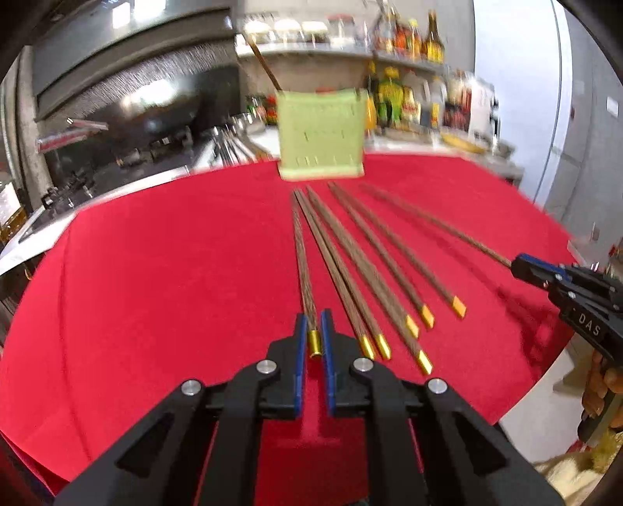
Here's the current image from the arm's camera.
### Looking at this photo, what's the depth of point (239, 427)? In centimetres, please.
Estimated at 4.9 centimeters.

### Looking at this photo, what's the depth of point (273, 106)? In centimetres, please.
Estimated at 66.8 centimeters.

### Looking at this photo, what's the depth of point (421, 71)? In centimetres, please.
Estimated at 65.8 centimeters.

### Looking at this photo, what's the depth of point (123, 301)? In centimetres, please.
Estimated at 17.8 centimeters.

### Looking at this photo, what's the depth of point (318, 225)? In centimetres, please.
Estimated at 25.5 centimeters.

### Looking at this photo, what's the depth of point (352, 99)? In centimetres, please.
Estimated at 28.8 centimeters.

### So how far away from us is point (138, 224) in this picture? In centimetres, please.
Roughly 27.7 centimeters from the viewpoint.

### need distance point (123, 301) to point (352, 99)
In centimetres, please.
Roughly 38.3 centimeters.

